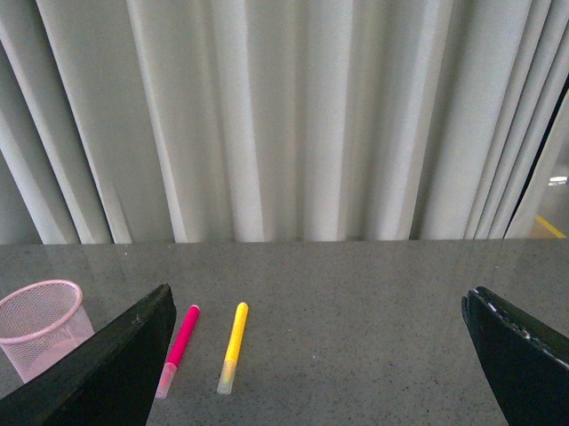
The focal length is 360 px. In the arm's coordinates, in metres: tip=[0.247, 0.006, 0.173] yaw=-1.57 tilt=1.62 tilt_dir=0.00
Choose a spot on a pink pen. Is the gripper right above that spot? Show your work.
Pink pen: at (172, 361)
Where the gripper would land: below the picture
Gap right in the picture ~ -0.148 m
Gap up in the picture ~ 0.215 m
Picture right, in the arm's axes = (cos(yaw), sin(yaw)) = (cos(-1.57), sin(-1.57)) = (0.001, -1.000)
Picture up, in the arm's axes = (-sin(yaw), cos(yaw)) = (1.000, 0.001)
Move = gap right * picture right + gap up * picture up = -0.148 * (0.001, -1.000) + 0.215 * (1.000, 0.001) = (0.215, 0.148) m
New position = tip + move = (0.247, 0.006) + (0.215, 0.148) = (0.462, 0.154) m
Length of the move = sqrt(0.215**2 + 0.148**2) = 0.261 m
Lined up (within 0.02 m)? 0.261 >= 0.02, so no
